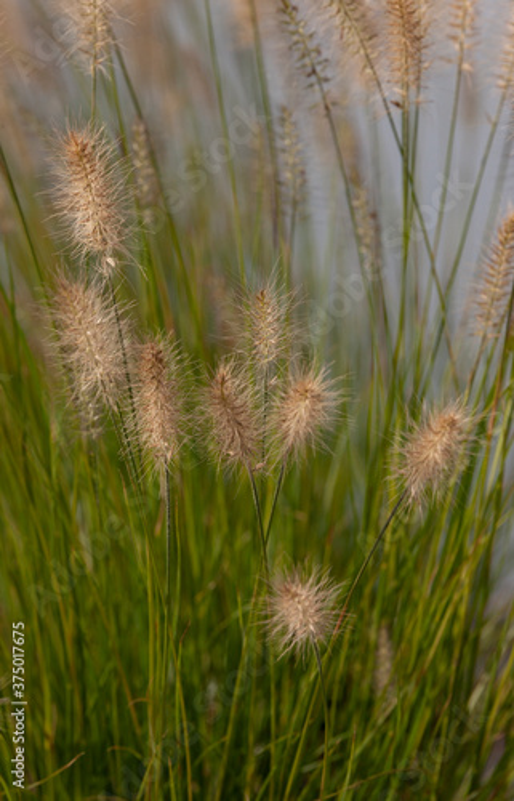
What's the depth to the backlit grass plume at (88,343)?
Roughly 90.8 cm from the viewpoint.
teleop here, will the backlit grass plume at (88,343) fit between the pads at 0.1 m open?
Yes.
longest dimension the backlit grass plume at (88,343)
Roughly 9.0 cm at its longest.
